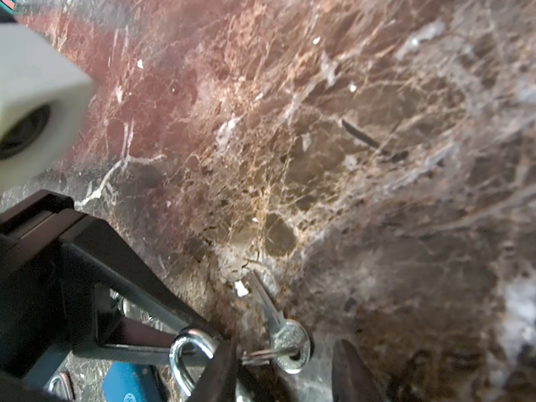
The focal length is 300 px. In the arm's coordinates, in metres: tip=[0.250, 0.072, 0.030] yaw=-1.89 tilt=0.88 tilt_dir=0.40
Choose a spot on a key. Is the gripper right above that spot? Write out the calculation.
Key: at (289, 336)
Going straight down, the gripper lands at: (310, 339)
Gap right in the image ≈ -0.009 m
Gap up in the image ≈ 0.000 m
Image right, in the arm's axes = (cos(yaw), sin(yaw)) = (cos(-1.89), sin(-1.89)) = (-0.314, -0.949)
Image up, in the arm's axes = (-sin(yaw), cos(yaw)) = (0.949, -0.314)
Move = gap right × image right + gap up × image up = -0.009 × (-0.314, -0.949) + 0.000 × (0.949, -0.314) = (0.003, 0.009) m
New position = tip + move = (0.250, 0.072) + (0.003, 0.009) = (0.253, 0.081) m
Length of the move = √(0.003² + 0.009²) = 0.009 m
Lined up (within 0.02 m)? 0.009 < 0.02, so yes
